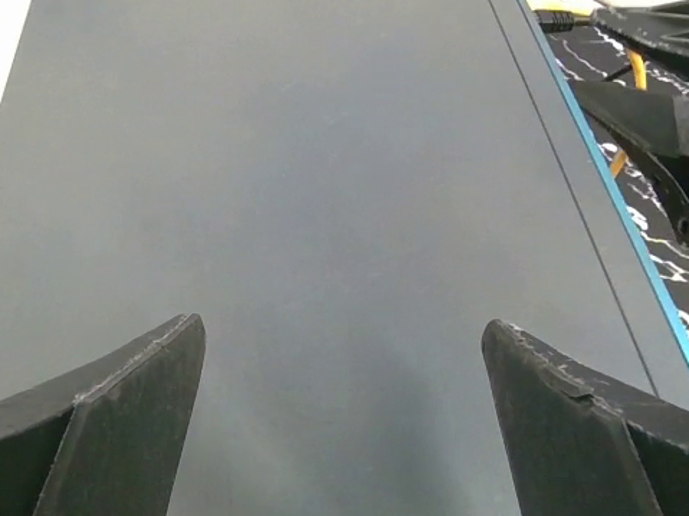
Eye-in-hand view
### Find the depth of the spot at (x=55, y=499). Give it in meters. Answer in JSON.
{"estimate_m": 0.077}

### camera to the spot at (x=242, y=467) distance pls
Give it in meters. Answer in JSON.
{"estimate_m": 0.192}

### The spot at (x=648, y=49) vs the spot at (x=196, y=434): is the first one farther from the camera? Answer in JSON.
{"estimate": true}

### What is the distance between the camera and the spot at (x=334, y=344) in meters? Answer in JSON.
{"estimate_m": 0.214}

### Depth reading at the spot at (x=91, y=440) in meters? Answer in JSON.
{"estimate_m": 0.087}

### Camera distance of the spot at (x=639, y=222) in meters? Answer in JSON.
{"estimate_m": 0.595}

### Now find how far the spot at (x=334, y=344) is from the spot at (x=648, y=49). Give it in meters. Answer in JSON.
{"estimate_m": 0.217}

